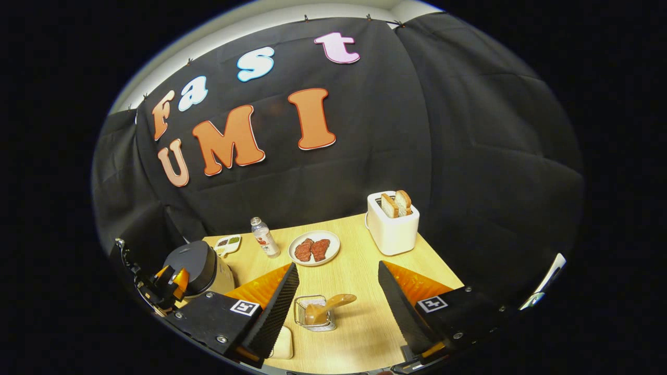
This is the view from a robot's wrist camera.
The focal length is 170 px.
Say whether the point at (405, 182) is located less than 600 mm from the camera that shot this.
nope

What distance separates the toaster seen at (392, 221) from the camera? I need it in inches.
Depth: 17.7 in.

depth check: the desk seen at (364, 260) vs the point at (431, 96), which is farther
The point at (431, 96) lies farther out.

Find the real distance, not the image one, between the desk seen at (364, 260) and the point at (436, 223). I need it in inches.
My estimate is 22.5 in.

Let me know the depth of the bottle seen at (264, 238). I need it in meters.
Looks like 0.565 m.

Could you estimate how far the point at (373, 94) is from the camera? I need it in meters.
It's 0.631 m away.

